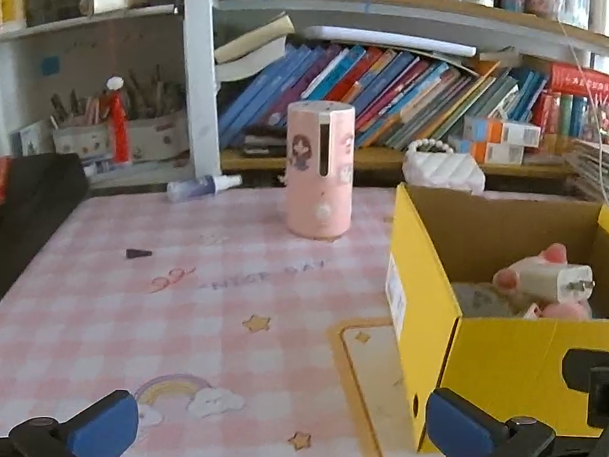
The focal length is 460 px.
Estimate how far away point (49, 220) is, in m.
0.596
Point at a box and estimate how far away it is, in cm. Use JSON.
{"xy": [447, 237], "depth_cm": 43.4}
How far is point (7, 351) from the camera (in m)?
0.382
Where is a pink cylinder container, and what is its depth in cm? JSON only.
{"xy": [320, 129], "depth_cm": 50.3}
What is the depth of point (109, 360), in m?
0.380
